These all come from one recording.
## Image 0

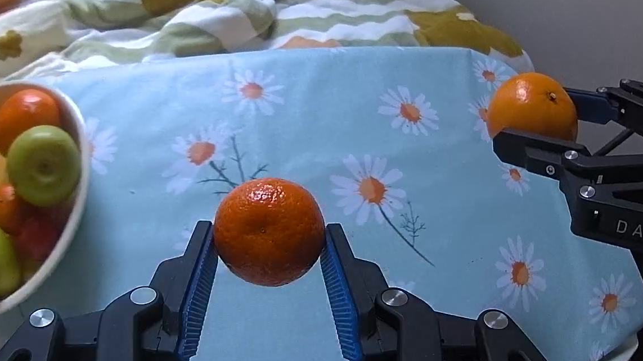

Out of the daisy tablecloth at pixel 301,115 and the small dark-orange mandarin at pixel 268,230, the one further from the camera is the daisy tablecloth.
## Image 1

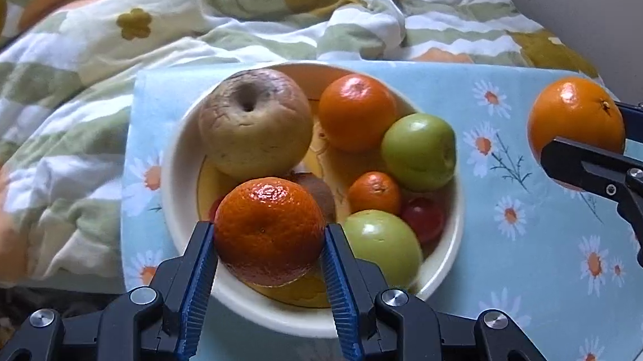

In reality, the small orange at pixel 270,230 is 0.036m wide.
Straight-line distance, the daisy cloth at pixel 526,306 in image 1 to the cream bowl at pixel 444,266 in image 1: 0.113m.
